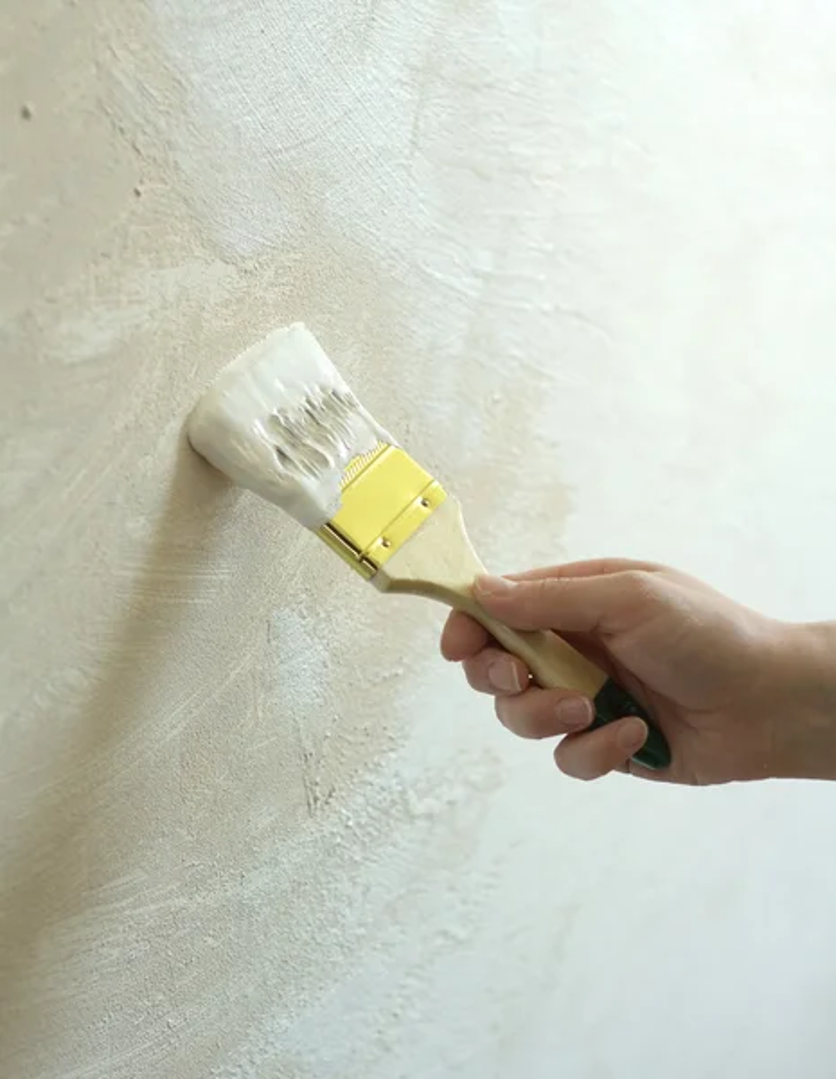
Query: How long does the paintbrush seen at (369,500) measure from end to end?
Result: 0.197 m.
Query: Measure the width of the dark green handle tip seen at (631,707) from the image.
Result: 0.020 m.
Query: Ignore everything else; how wide is the brush bristles seen at (286,427)?
Result: 0.055 m.
Query: Tell me how far it is between the wooden brush handle seen at (542,651) and the brush bristles seen at (286,427).
Result: 0.123 m.
